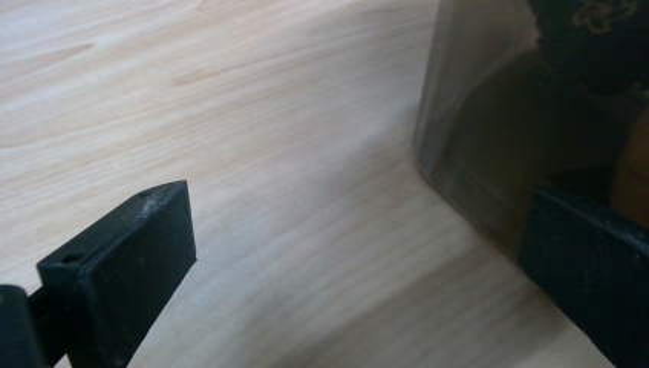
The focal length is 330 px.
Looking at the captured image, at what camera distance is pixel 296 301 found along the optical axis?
0.12 meters

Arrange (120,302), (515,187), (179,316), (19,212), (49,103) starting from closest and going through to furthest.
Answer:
(120,302) < (515,187) < (179,316) < (19,212) < (49,103)

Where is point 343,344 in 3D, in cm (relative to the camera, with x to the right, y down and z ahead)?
(0.7, 5.7, 11.8)

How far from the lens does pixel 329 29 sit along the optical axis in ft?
0.64

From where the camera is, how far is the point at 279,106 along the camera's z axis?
0.17 m

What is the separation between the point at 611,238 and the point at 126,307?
0.308ft

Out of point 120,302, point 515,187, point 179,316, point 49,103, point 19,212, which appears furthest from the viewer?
point 49,103

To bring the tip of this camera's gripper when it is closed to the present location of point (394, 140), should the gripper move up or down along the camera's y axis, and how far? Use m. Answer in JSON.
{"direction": "up", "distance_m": 0.028}

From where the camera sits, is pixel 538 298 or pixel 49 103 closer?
pixel 538 298

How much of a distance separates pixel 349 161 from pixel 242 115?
0.06 metres

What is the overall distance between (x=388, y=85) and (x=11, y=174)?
0.608 ft

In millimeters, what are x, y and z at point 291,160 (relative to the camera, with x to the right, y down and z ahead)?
(-15, -11, 154)

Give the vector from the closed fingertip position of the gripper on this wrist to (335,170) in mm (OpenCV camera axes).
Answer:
(-4, -13, 37)

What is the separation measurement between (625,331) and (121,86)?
8.52 inches

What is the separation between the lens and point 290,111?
0.549 ft

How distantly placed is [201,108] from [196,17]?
74 mm

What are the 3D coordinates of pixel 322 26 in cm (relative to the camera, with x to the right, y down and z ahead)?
(-0.2, -9.4, 19.8)

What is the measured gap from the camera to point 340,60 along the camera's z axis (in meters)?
0.18

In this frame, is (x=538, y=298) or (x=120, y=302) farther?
(x=538, y=298)

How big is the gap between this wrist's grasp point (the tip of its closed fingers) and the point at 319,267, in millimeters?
32

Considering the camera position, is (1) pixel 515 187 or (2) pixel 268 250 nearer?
(1) pixel 515 187

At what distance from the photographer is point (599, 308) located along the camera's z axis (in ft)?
0.21

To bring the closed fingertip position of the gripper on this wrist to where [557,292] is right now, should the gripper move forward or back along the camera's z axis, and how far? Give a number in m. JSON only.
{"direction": "back", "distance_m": 0.039}

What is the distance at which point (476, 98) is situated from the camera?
0.09 meters

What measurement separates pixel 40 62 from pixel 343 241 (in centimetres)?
19.9

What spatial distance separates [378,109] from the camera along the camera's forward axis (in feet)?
0.55

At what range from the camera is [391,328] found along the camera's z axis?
120mm
